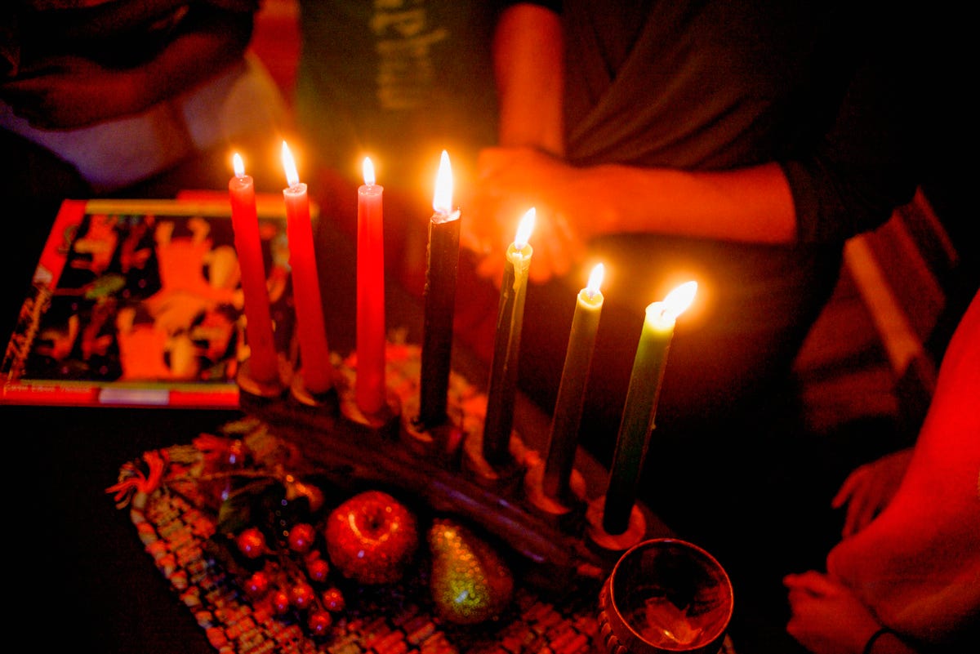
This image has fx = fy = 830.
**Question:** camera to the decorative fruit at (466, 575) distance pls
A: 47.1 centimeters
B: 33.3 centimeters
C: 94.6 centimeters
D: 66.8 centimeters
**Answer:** D

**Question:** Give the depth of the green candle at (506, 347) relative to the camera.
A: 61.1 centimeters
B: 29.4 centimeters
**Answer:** A

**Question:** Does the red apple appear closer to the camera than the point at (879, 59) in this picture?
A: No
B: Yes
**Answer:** B

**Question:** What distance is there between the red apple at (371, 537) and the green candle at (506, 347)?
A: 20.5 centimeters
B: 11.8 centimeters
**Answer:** A

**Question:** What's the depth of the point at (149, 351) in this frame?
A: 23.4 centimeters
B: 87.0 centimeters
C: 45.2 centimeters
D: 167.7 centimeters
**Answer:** B

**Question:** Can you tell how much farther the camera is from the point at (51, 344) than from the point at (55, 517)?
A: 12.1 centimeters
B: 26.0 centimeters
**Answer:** A

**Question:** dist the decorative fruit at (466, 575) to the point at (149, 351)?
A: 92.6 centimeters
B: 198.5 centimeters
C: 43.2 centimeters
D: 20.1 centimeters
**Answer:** C

